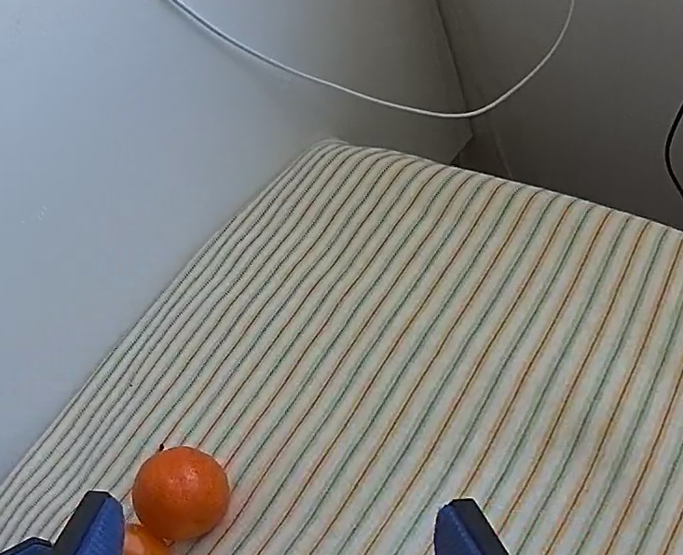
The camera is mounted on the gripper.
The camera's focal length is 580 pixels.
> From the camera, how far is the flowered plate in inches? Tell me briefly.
I can't find the flowered plate in this picture.
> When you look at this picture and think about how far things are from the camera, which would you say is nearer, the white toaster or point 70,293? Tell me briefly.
I can't spot any white toaster.
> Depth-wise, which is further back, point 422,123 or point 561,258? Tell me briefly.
The more distant is point 422,123.
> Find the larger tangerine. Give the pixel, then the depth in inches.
181,492, 7.2 inches
